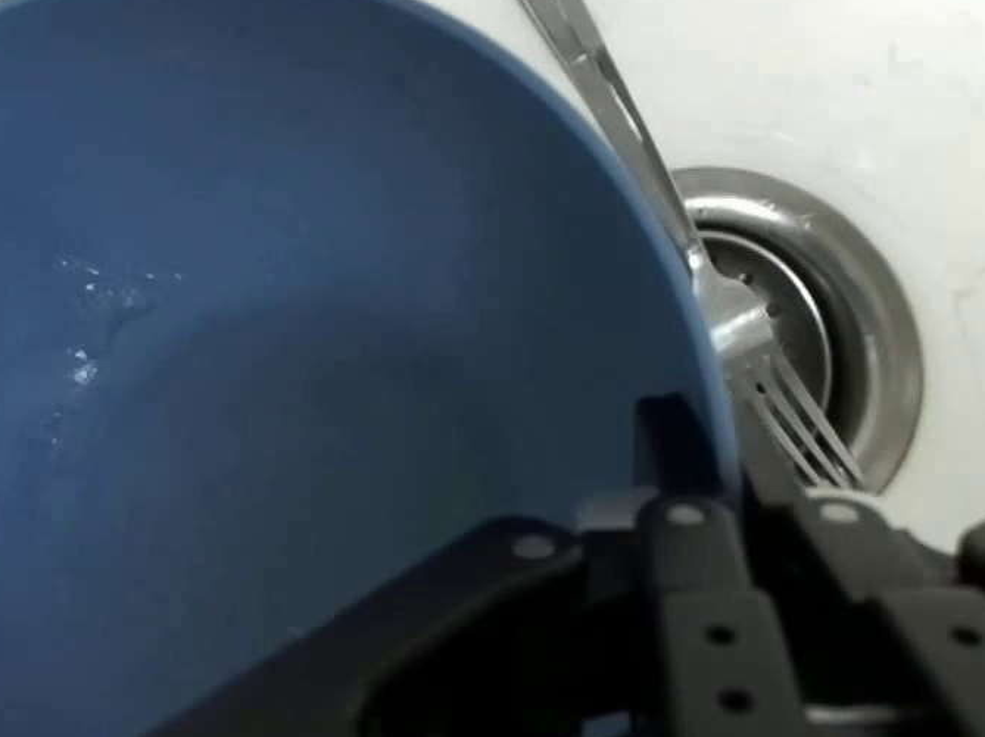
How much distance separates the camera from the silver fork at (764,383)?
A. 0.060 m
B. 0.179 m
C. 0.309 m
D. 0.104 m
C
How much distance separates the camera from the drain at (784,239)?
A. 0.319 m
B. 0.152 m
A
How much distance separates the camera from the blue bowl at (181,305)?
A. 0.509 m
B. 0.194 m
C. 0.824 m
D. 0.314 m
B
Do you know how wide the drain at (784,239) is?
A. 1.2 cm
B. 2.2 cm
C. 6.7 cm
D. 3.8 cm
D
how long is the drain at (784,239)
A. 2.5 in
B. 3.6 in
B
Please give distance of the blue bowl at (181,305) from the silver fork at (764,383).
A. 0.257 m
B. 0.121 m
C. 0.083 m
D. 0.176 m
D
